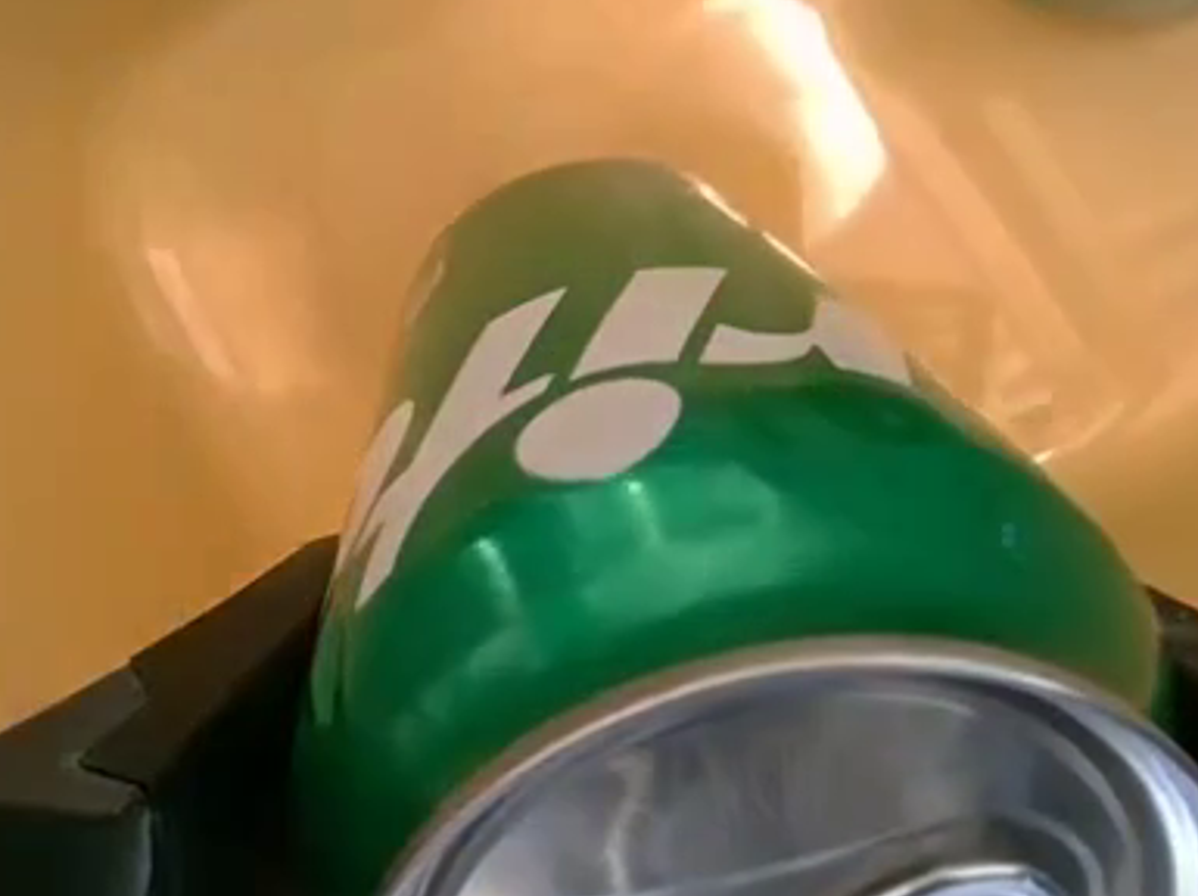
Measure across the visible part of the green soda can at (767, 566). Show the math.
Real size: about 6.2 cm
Edge pixels: (337, 566), (1124, 566)
Apparent size = 1124 - 337 = 787 px
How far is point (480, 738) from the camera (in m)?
0.07
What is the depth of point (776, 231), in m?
0.17
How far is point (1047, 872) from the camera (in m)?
0.07
